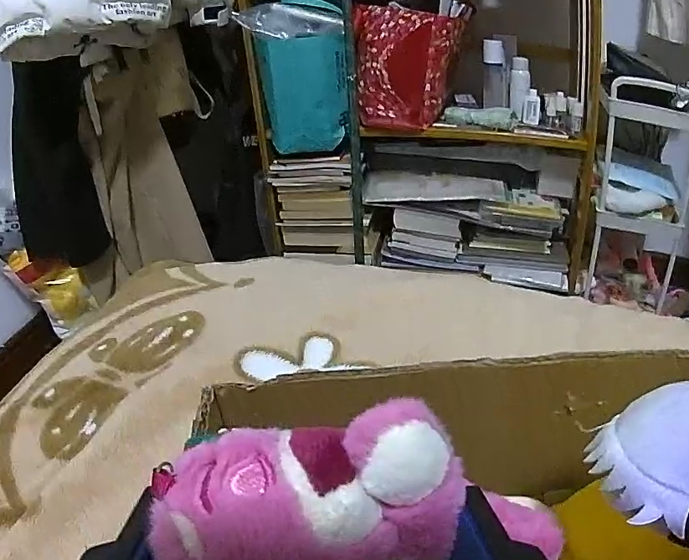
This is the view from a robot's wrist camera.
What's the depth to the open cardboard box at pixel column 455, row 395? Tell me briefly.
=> Approximately 8.6 inches.
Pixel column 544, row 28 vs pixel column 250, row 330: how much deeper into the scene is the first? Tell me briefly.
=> Close to 23.6 inches.
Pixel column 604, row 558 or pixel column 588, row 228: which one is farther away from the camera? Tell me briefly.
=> Looks like pixel column 588, row 228.
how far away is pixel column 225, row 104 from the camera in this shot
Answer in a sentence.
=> That's 44.4 inches.
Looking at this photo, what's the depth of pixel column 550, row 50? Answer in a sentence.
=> I'd say 41.0 inches.
